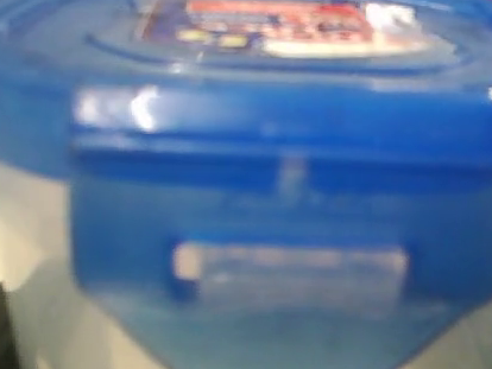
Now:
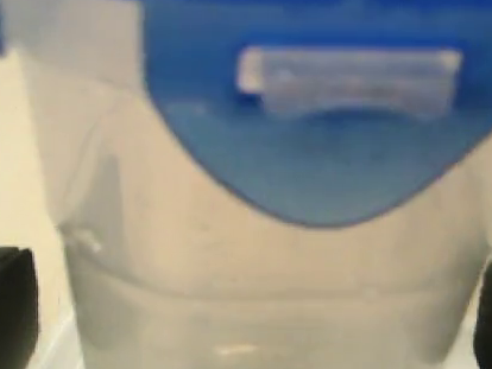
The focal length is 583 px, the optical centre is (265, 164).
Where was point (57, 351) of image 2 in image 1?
out of view
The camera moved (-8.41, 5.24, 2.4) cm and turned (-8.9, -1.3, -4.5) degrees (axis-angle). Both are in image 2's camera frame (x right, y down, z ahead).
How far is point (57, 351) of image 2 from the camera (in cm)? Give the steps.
Same point in image 1: out of view, so can't triangulate
Depth by eye: about 21.6 cm
